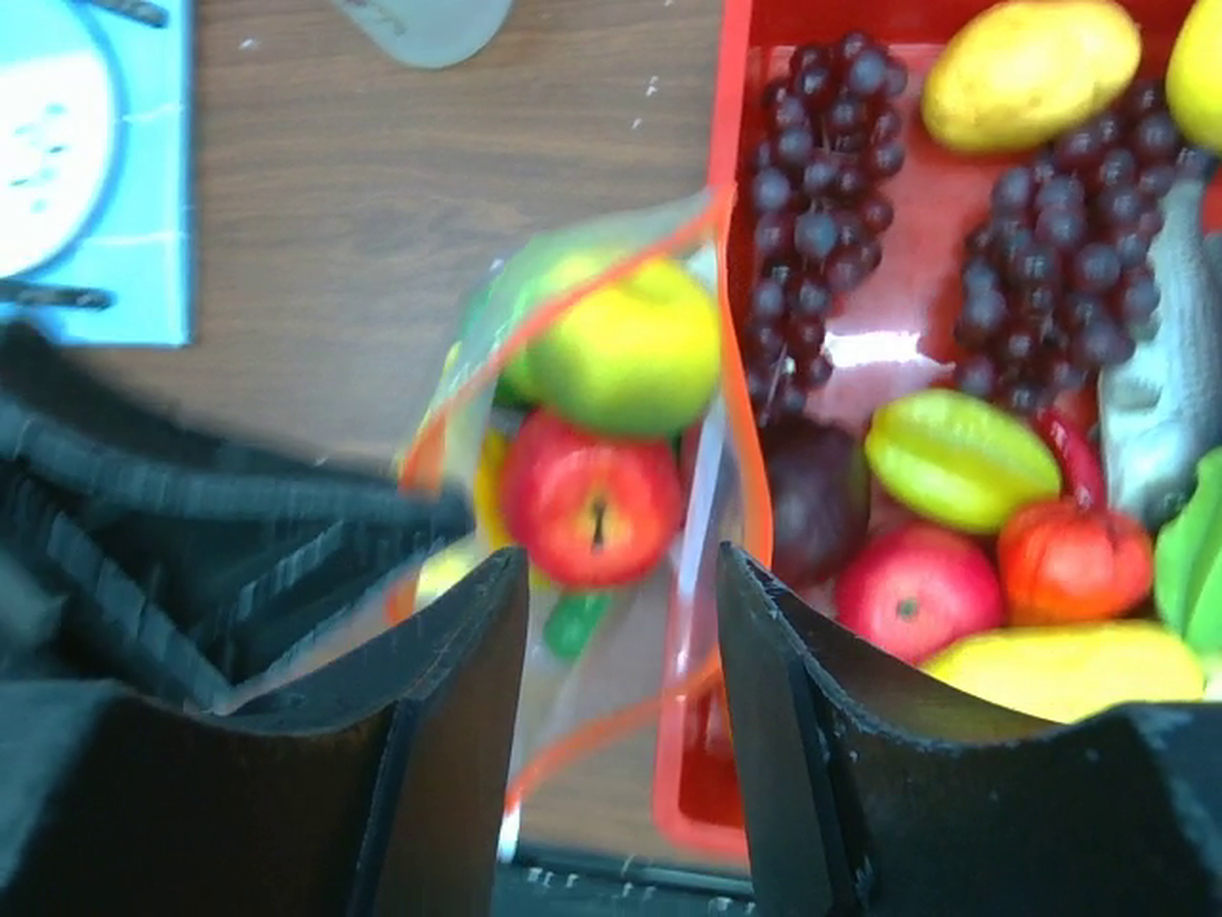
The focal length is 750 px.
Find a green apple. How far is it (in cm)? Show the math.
Pixel: (625, 363)
Endpoints: (556, 412), (717, 310)
Apparent size = √((717 − 556)² + (412 − 310)²) = 191 px
Physical size ≈ 6.8 cm
Depth = focal length × physical size ÷ apparent size = 750 × 6.8 ÷ 191 = 26.7 cm
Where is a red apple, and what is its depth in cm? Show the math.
Pixel: (592, 505)
Endpoints: (501, 484), (677, 530)
Apparent size = √((677 − 501)² + (530 − 484)²) = 182 px
Physical size ≈ 7.2 cm
Depth = focal length × physical size ÷ apparent size = 750 × 7.2 ÷ 182 = 29.7 cm
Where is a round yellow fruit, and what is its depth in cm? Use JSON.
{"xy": [1033, 67], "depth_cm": 33.9}
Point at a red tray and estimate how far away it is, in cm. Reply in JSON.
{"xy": [905, 304], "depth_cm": 40.4}
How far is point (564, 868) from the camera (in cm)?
45.3
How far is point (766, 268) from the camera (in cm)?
38.1
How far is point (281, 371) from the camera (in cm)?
48.4
